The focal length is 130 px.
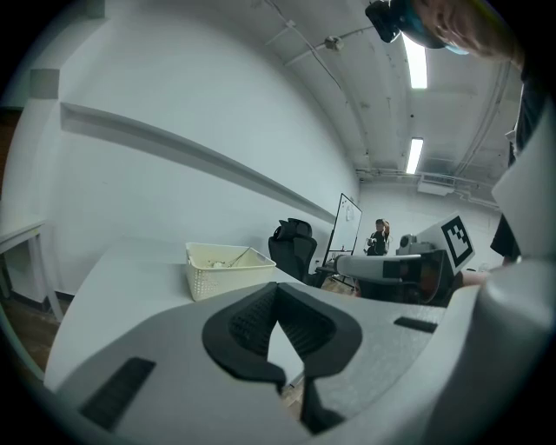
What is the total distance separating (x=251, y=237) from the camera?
1420mm

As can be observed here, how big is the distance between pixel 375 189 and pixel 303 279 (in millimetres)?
4040

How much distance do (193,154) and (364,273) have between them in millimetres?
1229

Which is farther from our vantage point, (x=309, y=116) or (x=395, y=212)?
(x=395, y=212)

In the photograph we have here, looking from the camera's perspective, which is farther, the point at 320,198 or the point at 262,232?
the point at 320,198

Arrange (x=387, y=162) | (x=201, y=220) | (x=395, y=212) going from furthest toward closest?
1. (x=395, y=212)
2. (x=387, y=162)
3. (x=201, y=220)

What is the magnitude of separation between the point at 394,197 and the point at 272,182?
4080 millimetres

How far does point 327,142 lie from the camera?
2055 mm

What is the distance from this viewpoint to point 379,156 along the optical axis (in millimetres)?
2660

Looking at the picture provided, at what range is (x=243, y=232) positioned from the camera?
1.34 metres

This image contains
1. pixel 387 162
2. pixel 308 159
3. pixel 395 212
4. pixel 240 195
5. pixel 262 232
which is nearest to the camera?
pixel 240 195

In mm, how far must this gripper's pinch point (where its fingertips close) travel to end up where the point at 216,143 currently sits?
1113

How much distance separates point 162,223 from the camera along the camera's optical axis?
81.2 cm

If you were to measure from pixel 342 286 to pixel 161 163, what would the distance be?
358.5cm

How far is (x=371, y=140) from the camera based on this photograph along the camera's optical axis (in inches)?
88.81

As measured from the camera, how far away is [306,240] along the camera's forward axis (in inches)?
50.96

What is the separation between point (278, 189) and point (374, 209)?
3671mm

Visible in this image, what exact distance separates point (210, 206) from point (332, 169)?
219.0 centimetres

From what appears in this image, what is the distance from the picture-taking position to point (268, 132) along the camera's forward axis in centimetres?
118.4

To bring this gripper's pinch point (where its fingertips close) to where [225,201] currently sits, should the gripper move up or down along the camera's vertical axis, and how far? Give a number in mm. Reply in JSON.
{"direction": "up", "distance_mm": 233}

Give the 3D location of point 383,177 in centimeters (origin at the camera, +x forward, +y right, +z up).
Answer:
(334.5, 329.7, 134.6)

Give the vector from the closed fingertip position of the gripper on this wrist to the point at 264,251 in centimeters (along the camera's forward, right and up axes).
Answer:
(147.8, -17.4, -32.9)

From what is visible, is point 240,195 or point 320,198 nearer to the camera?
point 240,195

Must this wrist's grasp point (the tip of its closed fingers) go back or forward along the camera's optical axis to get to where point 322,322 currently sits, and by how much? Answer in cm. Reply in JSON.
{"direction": "back", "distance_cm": 4.9}

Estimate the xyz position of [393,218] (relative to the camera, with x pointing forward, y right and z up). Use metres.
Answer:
(3.180, 3.473, 0.064)

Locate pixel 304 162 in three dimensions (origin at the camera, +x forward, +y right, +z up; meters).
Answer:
(1.669, 0.358, 0.794)

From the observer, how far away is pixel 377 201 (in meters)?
3.57
